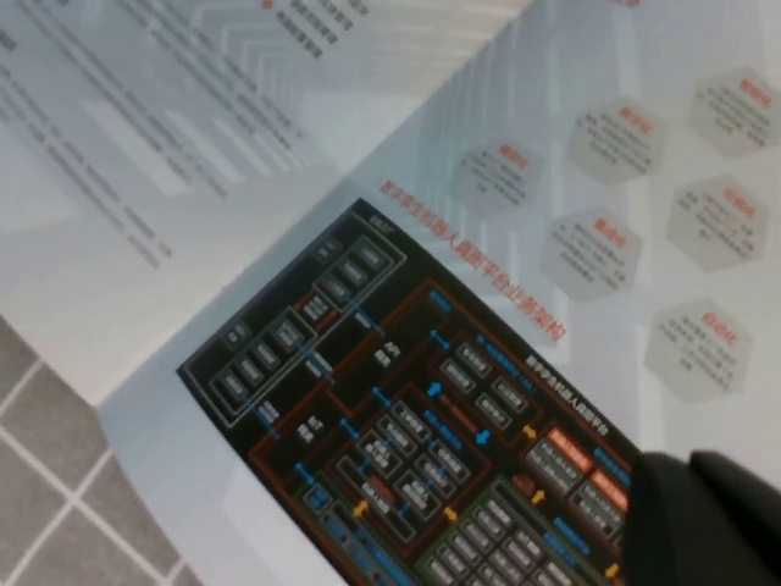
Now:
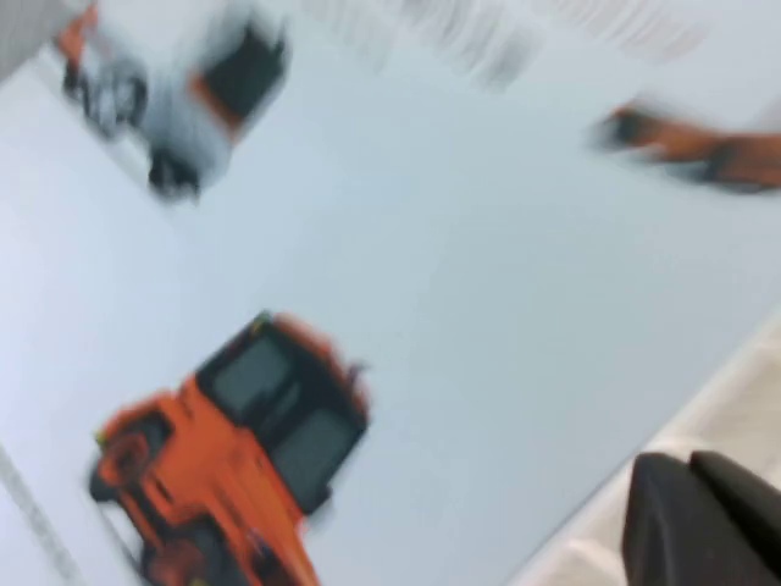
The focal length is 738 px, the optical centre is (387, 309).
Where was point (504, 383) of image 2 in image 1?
[684, 426]
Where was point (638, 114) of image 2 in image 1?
out of view
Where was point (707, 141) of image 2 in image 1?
out of view
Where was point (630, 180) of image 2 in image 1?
out of view
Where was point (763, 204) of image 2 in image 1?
out of view
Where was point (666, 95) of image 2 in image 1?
out of view
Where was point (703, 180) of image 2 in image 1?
out of view
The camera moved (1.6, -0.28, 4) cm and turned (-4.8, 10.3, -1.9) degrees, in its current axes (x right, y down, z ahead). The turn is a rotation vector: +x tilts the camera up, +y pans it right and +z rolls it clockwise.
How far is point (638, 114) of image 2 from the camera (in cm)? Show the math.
In image 1: out of view, so can't triangulate
Depth ≈ 23.4 cm
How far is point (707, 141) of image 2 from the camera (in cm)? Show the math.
In image 1: out of view, so can't triangulate
Depth ≈ 23.4 cm
